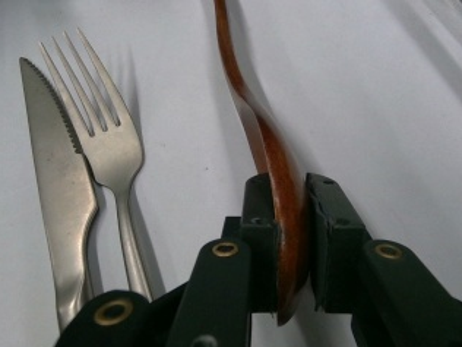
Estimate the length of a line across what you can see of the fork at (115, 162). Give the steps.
True span ≈ 2.2 cm
Endpoints: (92, 171), (143, 152)
Span in the image = √((143 - 92)² + (171 - 152)²) = 54 px
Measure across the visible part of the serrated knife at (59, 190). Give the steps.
True span ≈ 2.1 cm
Endpoints: (40, 194), (92, 186)
Span in the image = √((92 - 40)² + (194 - 186)²) = 53 px
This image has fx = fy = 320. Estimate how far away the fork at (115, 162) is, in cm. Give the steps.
Depth = focal length × true span / span in the image = 320 × 2.2 / 54 = 13.0 cm
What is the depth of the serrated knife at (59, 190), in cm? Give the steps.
Depth = focal length × true span / span in the image = 320 × 2.1 / 53 = 12.7 cm
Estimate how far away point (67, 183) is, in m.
0.125
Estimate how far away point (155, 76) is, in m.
0.144
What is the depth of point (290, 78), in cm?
13.5
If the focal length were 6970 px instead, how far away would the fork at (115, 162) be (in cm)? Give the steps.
Depth = focal length × true span / span in the image = 6970 × 2.2 / 54 = 284.0 cm
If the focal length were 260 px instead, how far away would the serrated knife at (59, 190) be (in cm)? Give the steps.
Depth = focal length × true span / span in the image = 260 × 2.1 / 53 = 10.3 cm
